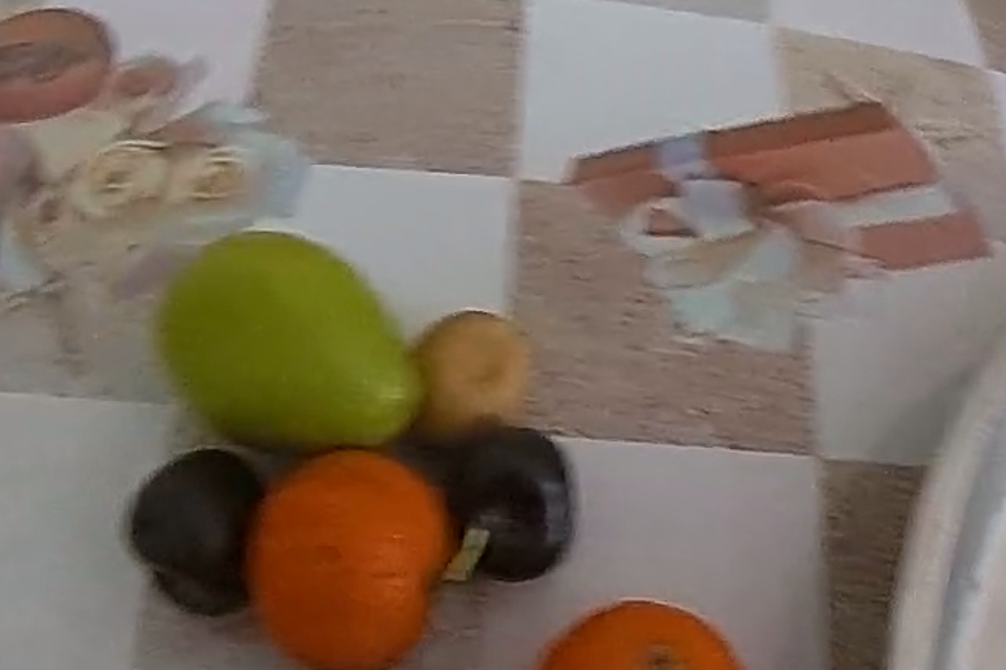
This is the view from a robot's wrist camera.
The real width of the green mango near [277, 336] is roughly 38 millimetres.
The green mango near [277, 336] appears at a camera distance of 159 millimetres.
